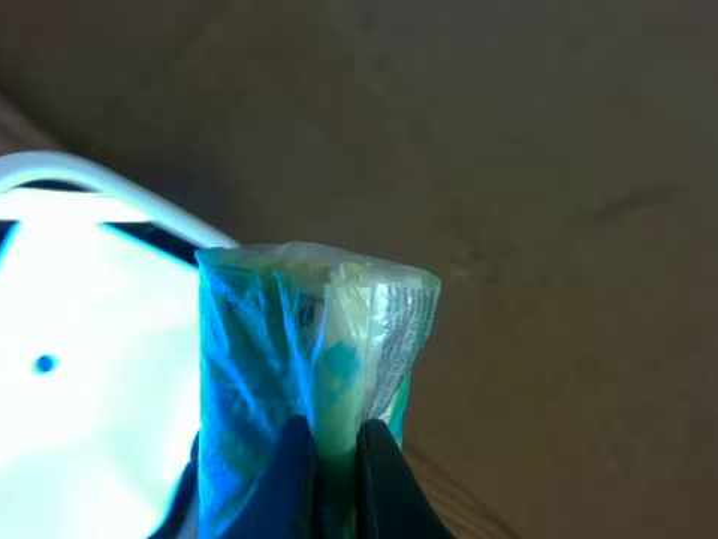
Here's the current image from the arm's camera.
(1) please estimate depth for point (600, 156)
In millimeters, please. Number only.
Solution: 173
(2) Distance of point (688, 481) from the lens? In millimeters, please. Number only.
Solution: 308
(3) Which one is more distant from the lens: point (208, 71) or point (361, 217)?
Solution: point (361, 217)
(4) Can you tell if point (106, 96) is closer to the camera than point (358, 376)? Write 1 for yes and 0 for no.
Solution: 0
